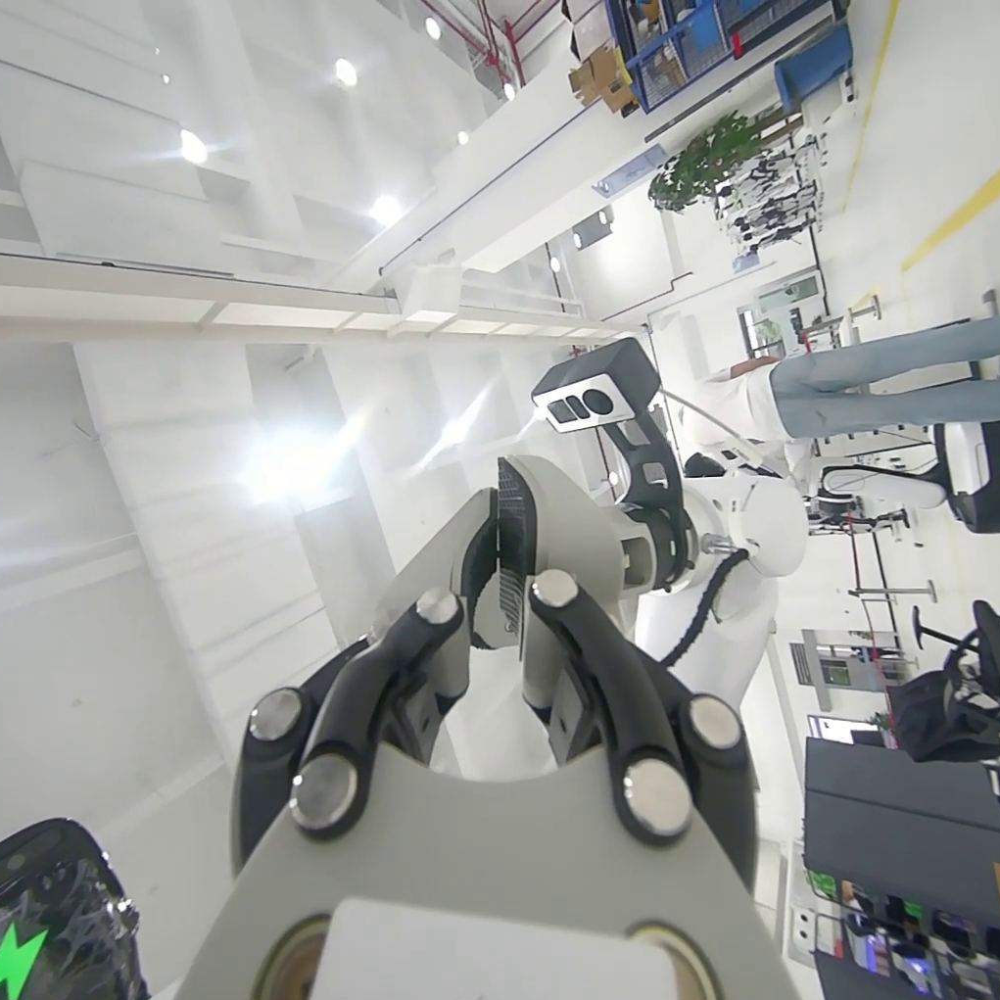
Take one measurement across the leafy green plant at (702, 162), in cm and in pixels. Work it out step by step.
Real span ~ 54.6 cm
Endpoints: (686, 145), (721, 182)
Apparent span = sqrt((721 - 686)**2 + (182 - 145)**2) = 51 px
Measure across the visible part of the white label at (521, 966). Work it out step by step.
Real span ~ 3.7 cm
Endpoints: (319, 966), (672, 966)
Apparent span = 672 - 319 = 353 px
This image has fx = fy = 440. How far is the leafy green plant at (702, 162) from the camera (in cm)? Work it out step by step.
Distance from the camera = focal length * real span / apparent span = 440 * 54.6 / 51 = 471.1 cm
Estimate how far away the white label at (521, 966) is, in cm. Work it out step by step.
Distance from the camera = focal length * real span / apparent span = 440 * 3.7 / 353 = 4.6 cm
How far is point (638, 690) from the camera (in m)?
0.070
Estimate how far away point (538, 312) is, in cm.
676.9
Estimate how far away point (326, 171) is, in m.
4.942
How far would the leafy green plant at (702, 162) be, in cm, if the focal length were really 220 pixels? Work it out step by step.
Distance from the camera = focal length * real span / apparent span = 220 * 54.6 / 51 = 235.5 cm
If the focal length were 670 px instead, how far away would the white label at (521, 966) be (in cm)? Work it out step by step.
Distance from the camera = focal length * real span / apparent span = 670 * 3.7 / 353 = 7.0 cm
